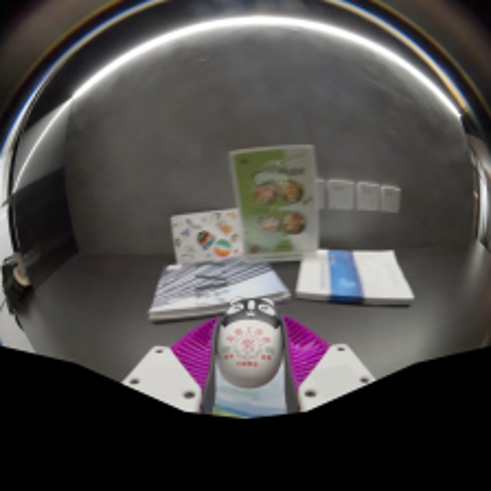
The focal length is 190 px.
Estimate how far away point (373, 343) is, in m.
0.250
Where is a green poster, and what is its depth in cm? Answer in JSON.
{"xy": [275, 187], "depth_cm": 47.0}
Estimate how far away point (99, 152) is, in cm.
53.2
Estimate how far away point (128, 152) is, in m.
0.532
